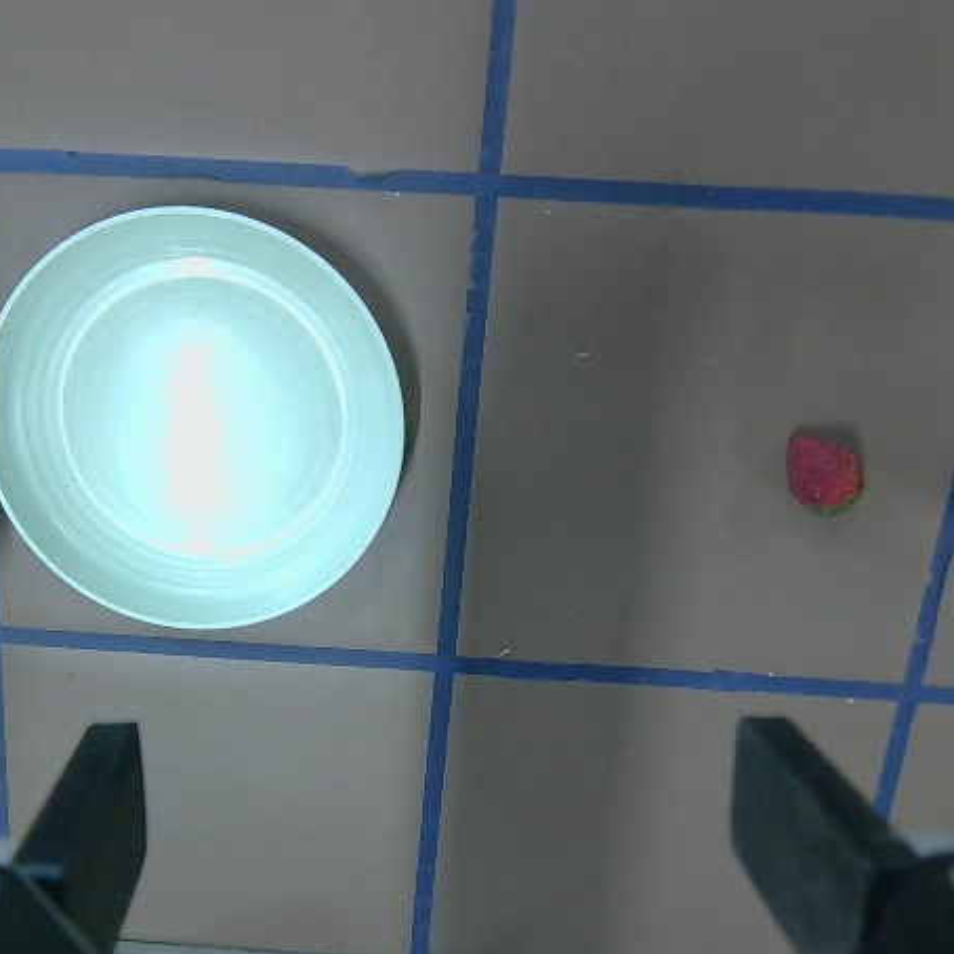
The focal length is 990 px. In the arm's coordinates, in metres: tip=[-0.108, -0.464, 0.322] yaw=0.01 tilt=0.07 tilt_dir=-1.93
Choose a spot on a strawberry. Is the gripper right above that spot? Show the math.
Strawberry: at (822, 467)
Going straight down, the gripper lands at: (421, 401)
Offset right in the image ≈ 0.185 m
Offset up in the image ≈ -0.029 m
Image right, in the arm's axes = (cos(yaw), sin(yaw)) = (cos(0.01), sin(0.01)) = (1.000, 0.010)
Image up, in the arm's axes = (-sin(yaw), cos(yaw)) = (-0.010, 1.000)
Move = offset right × image right + offset up × image up = 0.185 × (1.000, 0.010) + (-0.029) × (-0.010, 1.000) = (0.185, -0.027) m
New position = tip + move = (-0.108, -0.464) + (0.185, -0.027) = (0.077, -0.491) m
Distance to move = √(0.185² + (-0.027)²) = 0.187 m
Lined up (within 0.02 m)? 0.187 ≥ 0.02, so no
